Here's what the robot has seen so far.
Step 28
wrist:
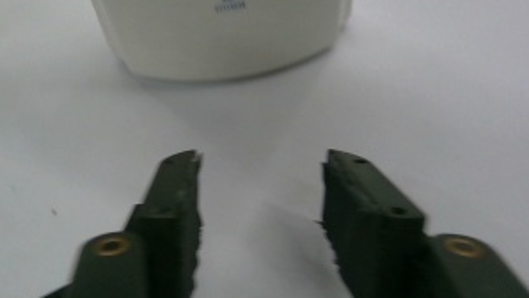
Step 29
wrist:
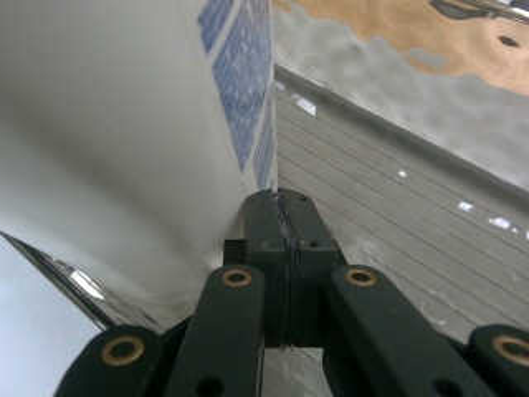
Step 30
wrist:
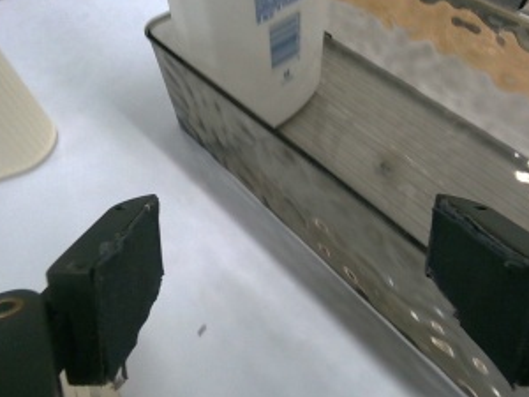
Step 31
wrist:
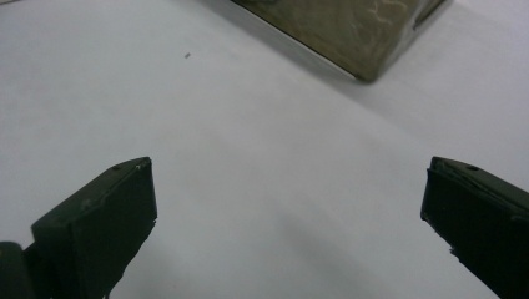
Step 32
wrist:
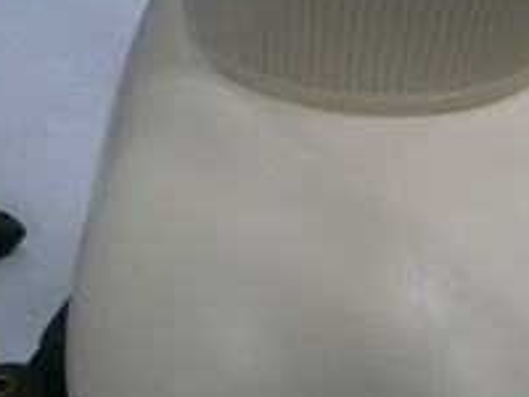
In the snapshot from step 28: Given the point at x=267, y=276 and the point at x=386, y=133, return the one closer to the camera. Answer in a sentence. The point at x=267, y=276 is nearer the lens.
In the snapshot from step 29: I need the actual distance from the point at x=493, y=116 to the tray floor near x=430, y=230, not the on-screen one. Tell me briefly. About 55 mm.
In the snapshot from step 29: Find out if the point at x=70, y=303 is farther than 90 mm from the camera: yes
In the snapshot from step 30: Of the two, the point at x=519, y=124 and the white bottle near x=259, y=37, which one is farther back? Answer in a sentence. The more distant is the point at x=519, y=124.
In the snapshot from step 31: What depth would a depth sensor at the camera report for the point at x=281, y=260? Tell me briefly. Close to 153 mm.
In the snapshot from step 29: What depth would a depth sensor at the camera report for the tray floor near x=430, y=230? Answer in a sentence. The tray floor near x=430, y=230 sits about 169 mm away.
